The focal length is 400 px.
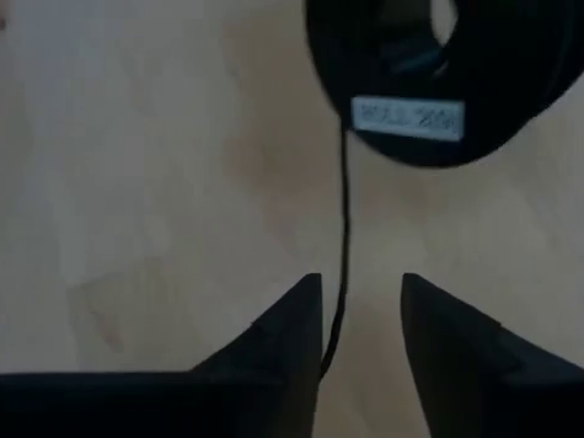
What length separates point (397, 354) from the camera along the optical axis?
13.2 cm

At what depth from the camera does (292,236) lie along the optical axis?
0.15 m

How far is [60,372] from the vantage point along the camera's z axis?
0.14 metres

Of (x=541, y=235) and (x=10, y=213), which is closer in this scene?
(x=541, y=235)

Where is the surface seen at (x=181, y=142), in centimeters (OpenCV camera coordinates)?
(-4.4, -3.1, 16.3)

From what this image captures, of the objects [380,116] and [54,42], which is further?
[54,42]

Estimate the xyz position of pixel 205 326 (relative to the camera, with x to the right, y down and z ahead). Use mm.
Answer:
(-30, 38, 142)

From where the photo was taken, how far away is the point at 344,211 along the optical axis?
14.8 centimetres

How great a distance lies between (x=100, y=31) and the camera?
182 mm

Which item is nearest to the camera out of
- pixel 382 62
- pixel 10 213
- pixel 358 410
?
pixel 382 62

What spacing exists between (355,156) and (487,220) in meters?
0.05

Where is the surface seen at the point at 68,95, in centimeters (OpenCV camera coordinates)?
(-9.3, -5.2, 17.5)

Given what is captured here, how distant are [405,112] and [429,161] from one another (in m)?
0.01

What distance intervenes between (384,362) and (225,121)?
0.11m

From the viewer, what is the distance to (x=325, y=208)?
149 millimetres

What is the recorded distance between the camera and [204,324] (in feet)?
0.47

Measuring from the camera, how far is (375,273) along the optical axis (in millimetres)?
140

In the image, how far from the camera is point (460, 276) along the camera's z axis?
0.14 metres

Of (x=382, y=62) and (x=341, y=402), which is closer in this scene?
(x=382, y=62)

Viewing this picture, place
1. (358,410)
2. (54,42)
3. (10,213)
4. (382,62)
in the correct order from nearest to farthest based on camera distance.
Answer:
(382,62) < (358,410) < (10,213) < (54,42)

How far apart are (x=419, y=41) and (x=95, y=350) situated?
0.14 m

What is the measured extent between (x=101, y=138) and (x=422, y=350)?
0.482 feet

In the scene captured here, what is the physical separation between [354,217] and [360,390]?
6.0 centimetres
